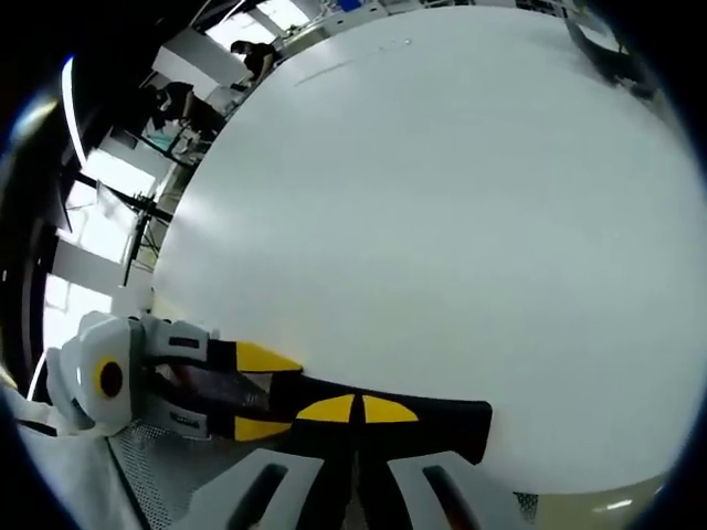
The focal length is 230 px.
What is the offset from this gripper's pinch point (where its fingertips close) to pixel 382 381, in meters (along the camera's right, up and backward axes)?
(0.006, -0.008, -0.012)

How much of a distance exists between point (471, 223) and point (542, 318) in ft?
0.26

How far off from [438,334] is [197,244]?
435 mm

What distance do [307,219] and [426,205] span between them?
115mm

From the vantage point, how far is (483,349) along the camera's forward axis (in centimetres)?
11.7

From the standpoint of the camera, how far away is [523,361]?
0.336ft

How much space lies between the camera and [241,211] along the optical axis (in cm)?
29.7

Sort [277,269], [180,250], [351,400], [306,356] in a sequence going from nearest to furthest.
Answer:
[351,400]
[306,356]
[277,269]
[180,250]

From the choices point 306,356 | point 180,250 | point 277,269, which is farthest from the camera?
point 180,250

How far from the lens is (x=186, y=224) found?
45.9cm

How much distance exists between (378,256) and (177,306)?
40.8 centimetres

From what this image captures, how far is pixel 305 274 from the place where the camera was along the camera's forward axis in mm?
198

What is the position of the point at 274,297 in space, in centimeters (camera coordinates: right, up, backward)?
(-7.6, -1.3, -21.0)

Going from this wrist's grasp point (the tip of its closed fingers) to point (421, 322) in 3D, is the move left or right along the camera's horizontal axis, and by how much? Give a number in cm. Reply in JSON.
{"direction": "right", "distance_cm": 3.0}

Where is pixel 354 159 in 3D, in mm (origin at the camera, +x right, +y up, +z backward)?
(-2, 124, -210)

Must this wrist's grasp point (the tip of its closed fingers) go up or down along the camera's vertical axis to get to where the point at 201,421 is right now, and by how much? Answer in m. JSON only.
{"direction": "down", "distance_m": 0.030}

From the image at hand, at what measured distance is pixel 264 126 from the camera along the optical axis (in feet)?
1.25

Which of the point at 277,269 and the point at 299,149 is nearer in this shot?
the point at 277,269

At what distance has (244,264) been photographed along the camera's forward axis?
0.25 meters

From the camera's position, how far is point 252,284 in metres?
0.23

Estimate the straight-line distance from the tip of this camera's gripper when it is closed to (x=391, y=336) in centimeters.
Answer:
3.1

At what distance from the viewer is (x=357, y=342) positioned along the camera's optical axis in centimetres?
15.7

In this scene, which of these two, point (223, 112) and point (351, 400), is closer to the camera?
point (351, 400)

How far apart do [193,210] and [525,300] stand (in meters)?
0.64

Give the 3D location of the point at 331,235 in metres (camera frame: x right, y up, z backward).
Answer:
(-0.020, 0.041, -0.195)

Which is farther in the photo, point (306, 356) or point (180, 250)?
point (180, 250)

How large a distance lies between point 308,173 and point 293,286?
0.13m
